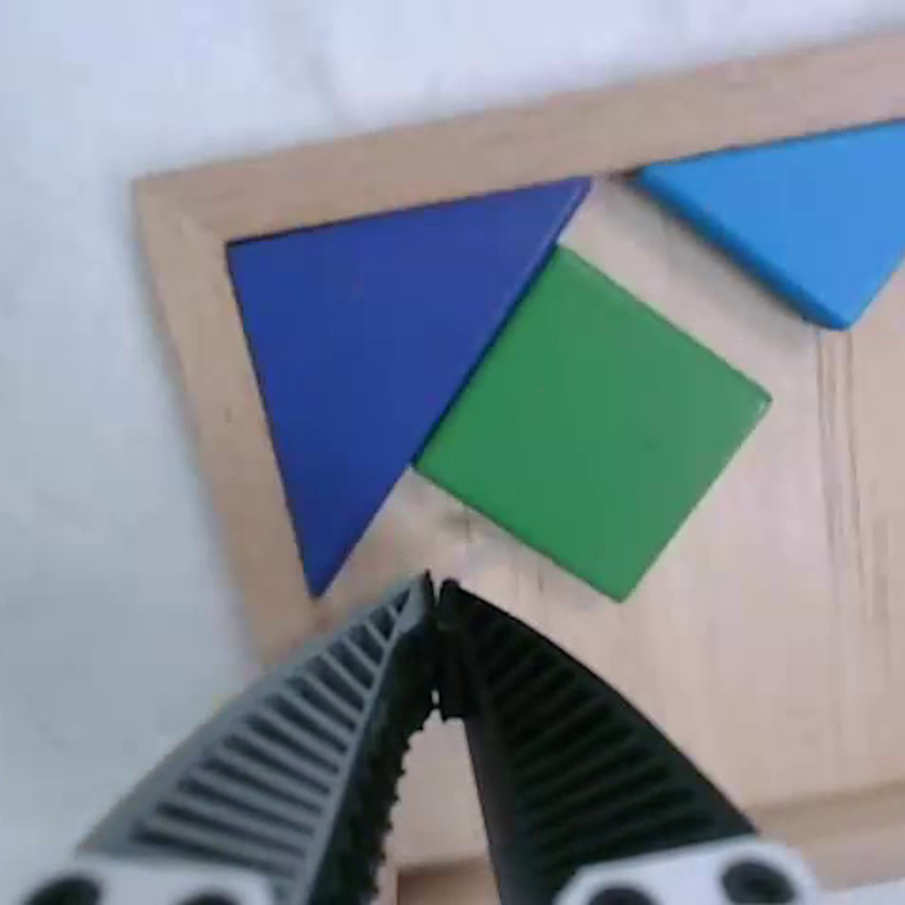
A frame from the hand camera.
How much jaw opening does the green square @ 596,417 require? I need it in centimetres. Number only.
3.6
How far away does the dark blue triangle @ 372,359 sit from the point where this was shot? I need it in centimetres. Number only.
11.3
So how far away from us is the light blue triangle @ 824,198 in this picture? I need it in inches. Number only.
4.3
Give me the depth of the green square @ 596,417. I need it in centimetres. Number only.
11.6
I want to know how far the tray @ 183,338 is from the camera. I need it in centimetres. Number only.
11.2
